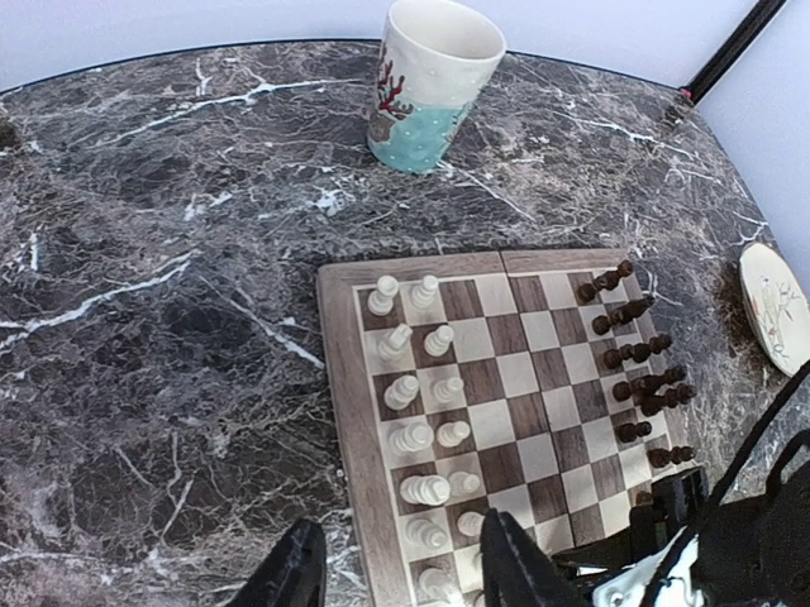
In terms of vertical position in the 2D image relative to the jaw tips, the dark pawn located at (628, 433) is further up.
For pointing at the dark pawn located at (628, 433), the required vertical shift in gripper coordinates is down.
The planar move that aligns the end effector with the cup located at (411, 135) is 0.010 m to the right and 0.077 m up.
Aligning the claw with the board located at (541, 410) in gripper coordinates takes 0.101 m to the right and 0.100 m down.
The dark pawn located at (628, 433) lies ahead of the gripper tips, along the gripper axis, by 0.165 m.
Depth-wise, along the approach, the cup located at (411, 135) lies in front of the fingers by 0.301 m.
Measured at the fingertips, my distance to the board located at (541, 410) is 0.225 m.
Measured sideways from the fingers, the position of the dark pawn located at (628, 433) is 0.176 m to the right.
